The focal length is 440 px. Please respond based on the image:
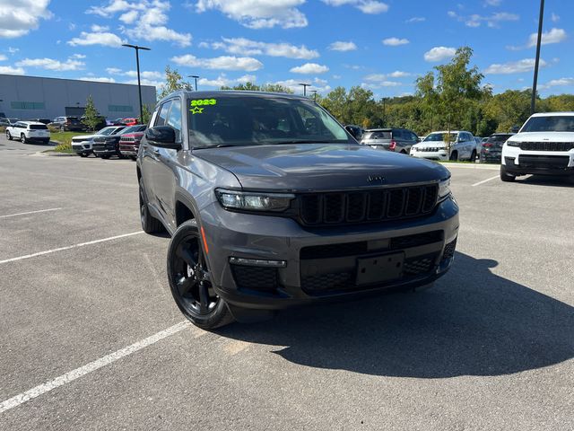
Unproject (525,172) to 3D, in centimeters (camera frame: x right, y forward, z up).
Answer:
(563, 1045, 101)

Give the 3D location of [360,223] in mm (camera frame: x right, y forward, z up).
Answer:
(452, 2736, -47)

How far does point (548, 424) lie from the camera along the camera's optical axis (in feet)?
7.27

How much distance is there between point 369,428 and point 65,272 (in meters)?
3.76

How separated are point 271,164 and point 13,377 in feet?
6.73

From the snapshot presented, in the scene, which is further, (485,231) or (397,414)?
(485,231)

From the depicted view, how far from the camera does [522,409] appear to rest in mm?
2326

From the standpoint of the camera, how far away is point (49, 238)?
6242 mm

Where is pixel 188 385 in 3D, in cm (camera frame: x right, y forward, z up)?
(-57, 258, -99)

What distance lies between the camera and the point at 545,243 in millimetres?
5547

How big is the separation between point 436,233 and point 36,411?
2621mm

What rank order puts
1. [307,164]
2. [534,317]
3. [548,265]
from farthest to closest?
[548,265] → [534,317] → [307,164]

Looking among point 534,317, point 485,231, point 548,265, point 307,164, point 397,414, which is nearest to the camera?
point 397,414

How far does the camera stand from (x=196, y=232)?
304 cm

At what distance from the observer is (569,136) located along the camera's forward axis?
994 centimetres

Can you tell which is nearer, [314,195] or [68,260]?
[314,195]

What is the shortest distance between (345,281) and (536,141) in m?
9.43

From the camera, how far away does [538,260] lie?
484 centimetres

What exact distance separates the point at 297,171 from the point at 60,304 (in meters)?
2.53

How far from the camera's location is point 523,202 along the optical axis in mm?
8547

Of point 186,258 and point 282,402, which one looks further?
point 186,258

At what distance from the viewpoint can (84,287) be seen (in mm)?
4238

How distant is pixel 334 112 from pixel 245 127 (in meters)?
78.1
